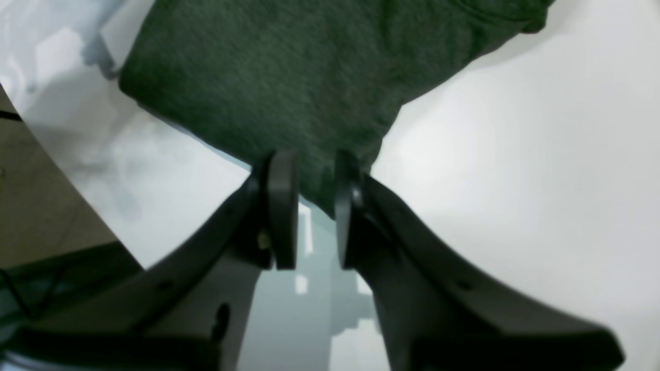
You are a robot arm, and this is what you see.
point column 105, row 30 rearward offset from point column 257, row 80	30 mm.
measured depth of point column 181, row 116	176 mm.
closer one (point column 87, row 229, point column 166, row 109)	Point column 166, row 109.
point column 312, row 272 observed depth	186 mm.
